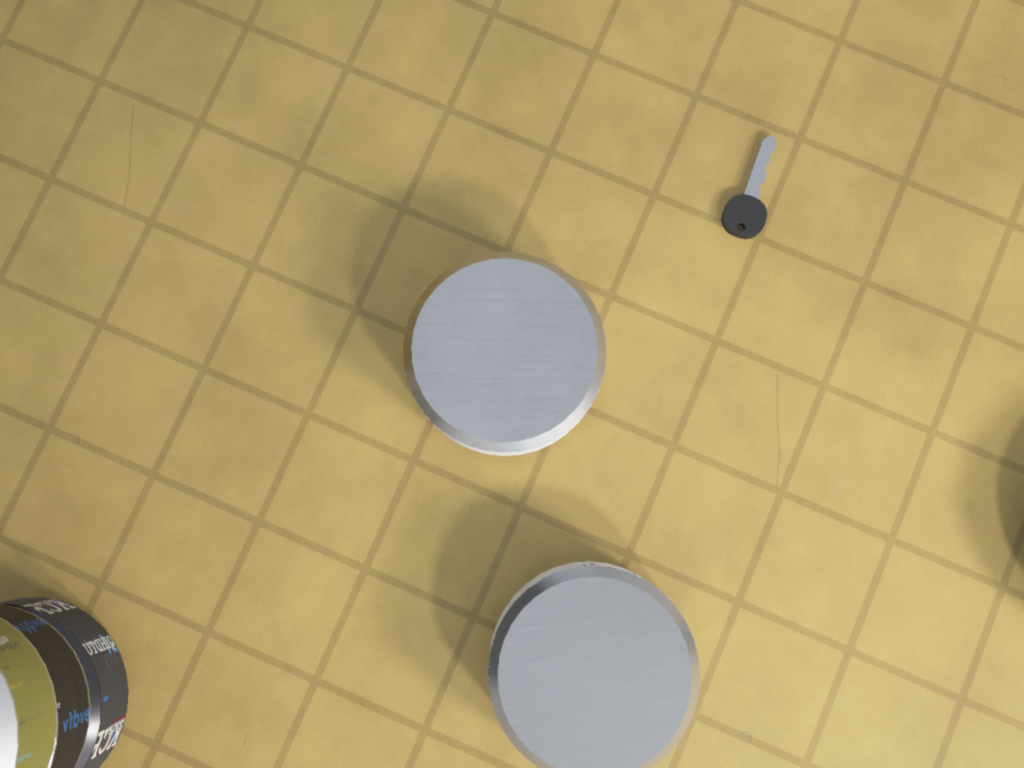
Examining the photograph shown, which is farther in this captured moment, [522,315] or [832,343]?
[832,343]

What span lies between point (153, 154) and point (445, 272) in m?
0.156

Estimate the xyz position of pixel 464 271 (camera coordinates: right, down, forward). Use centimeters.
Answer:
(-2.0, -4.7, 39.2)

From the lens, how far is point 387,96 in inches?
17.23

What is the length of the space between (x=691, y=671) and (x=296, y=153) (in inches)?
11.26

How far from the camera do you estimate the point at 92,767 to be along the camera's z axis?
15.11 inches

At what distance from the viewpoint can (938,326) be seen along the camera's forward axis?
1.390 feet

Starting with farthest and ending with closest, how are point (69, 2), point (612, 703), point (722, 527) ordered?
1. point (69, 2)
2. point (722, 527)
3. point (612, 703)

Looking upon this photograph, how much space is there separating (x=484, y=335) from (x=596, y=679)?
0.145m

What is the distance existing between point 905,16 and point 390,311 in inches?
10.97

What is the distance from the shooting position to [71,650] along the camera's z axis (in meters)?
0.368

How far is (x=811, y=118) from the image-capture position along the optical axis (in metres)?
0.436

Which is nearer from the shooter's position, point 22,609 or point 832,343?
point 22,609

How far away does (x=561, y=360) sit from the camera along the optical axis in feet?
1.269

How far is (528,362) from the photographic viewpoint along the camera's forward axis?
38.7 cm

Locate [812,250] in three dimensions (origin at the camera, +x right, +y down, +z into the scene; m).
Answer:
(0.137, -0.061, 0.428)

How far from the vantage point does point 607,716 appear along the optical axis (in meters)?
0.370
